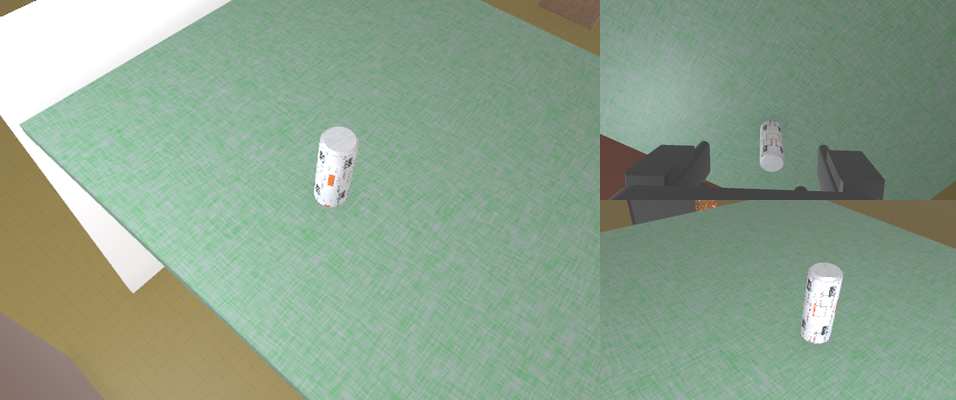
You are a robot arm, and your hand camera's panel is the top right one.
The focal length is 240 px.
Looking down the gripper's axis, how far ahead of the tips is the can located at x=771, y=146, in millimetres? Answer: 358 mm.
